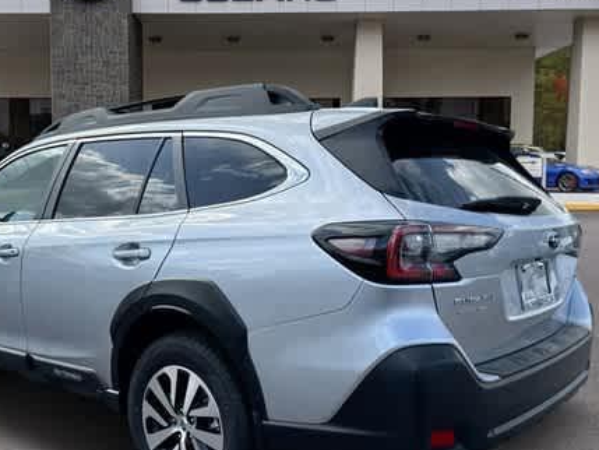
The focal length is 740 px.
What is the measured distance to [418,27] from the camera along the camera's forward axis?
2354 centimetres

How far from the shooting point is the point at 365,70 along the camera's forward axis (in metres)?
22.5

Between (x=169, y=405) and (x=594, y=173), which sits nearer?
(x=169, y=405)

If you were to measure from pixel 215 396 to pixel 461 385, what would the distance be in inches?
37.7

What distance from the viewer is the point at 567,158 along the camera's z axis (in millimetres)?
23449

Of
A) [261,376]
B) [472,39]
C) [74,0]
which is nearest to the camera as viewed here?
[261,376]

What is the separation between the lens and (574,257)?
3.79 metres

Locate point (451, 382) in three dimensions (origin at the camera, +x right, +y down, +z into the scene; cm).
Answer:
(54, 56, 271)

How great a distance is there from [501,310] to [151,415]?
1.56 metres

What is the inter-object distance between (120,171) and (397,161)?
1.40 m

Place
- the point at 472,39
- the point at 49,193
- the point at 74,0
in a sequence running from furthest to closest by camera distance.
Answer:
the point at 472,39, the point at 74,0, the point at 49,193

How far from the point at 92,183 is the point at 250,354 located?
140cm

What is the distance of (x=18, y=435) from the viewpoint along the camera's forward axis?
3968mm

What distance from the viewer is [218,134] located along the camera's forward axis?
3323 mm

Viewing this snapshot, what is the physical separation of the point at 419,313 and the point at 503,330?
0.52 meters

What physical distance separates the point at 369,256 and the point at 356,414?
0.57 m

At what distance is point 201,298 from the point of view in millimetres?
2959

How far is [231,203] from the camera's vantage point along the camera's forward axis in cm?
312

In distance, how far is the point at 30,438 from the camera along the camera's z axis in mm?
3930

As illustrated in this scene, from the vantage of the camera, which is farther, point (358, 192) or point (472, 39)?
point (472, 39)

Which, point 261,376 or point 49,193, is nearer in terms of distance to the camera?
point 261,376

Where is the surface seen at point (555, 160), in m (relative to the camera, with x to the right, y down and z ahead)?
(7.99, -2.04, 23.78)

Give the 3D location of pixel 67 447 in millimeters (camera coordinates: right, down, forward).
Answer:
(-1206, 1159, 3807)
